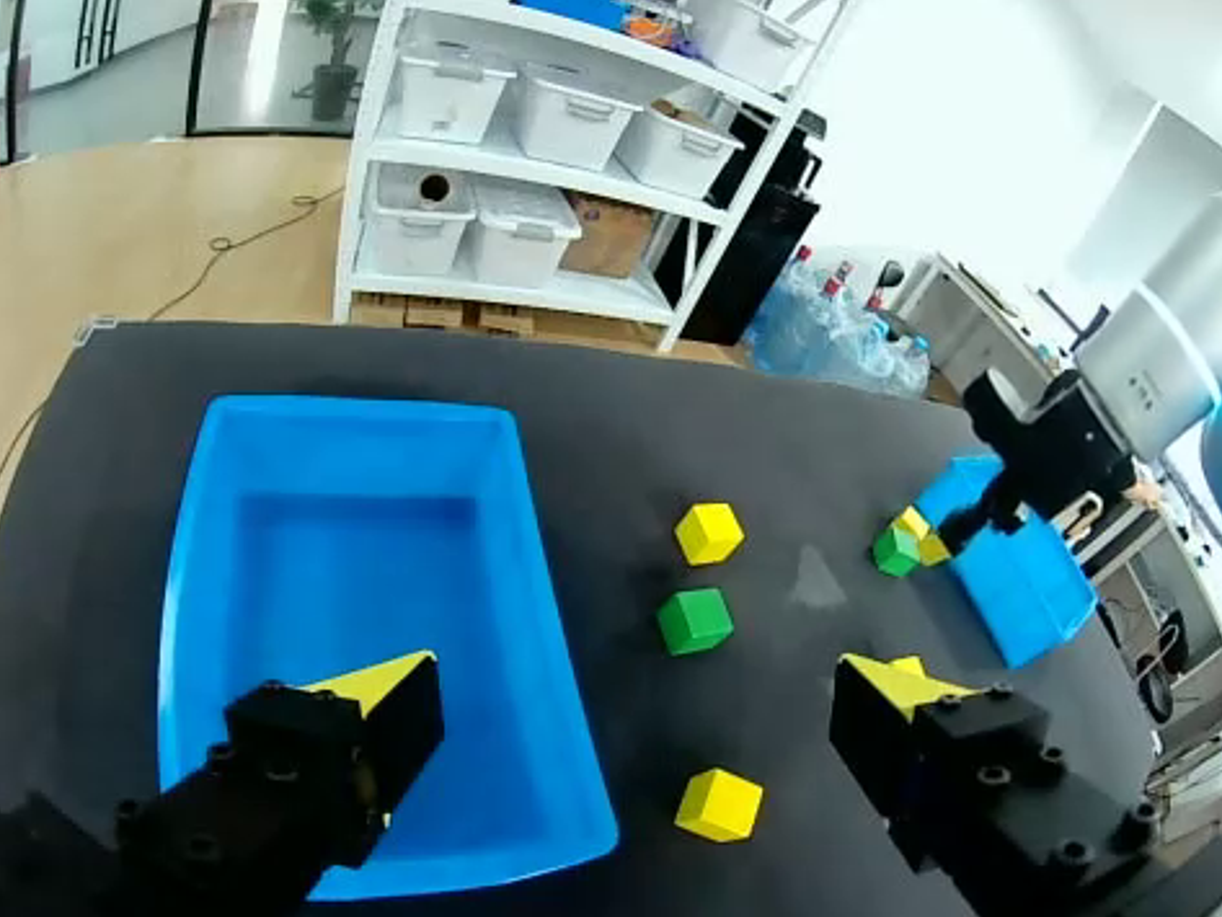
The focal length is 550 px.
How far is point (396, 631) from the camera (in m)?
0.25
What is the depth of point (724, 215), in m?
1.57
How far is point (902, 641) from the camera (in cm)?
39.9
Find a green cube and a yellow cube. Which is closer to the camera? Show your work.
Green cube: pixel (693, 618), depth ~ 30.4 cm
Yellow cube: pixel (722, 802), depth ~ 23.1 cm
Comparison: 23.1 < 30.4
Closer: yellow cube
